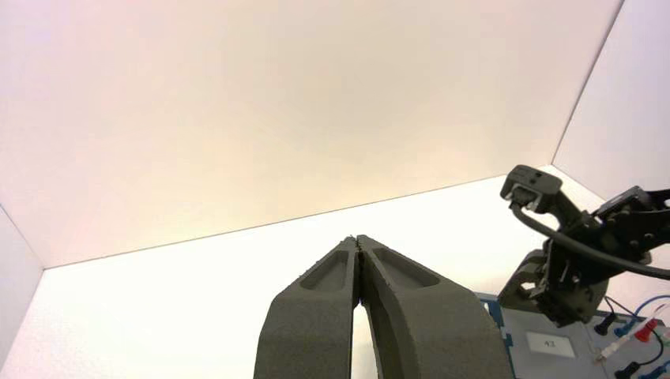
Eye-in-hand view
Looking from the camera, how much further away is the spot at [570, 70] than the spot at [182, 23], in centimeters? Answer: 24.6
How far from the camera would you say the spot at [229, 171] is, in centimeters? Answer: 59.4
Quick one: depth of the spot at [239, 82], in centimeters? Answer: 51.4
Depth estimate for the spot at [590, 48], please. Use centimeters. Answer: 67.9
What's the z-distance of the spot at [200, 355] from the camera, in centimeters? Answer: 47.8
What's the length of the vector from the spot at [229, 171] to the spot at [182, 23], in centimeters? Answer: 23.9
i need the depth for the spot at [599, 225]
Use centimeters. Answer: 32.6
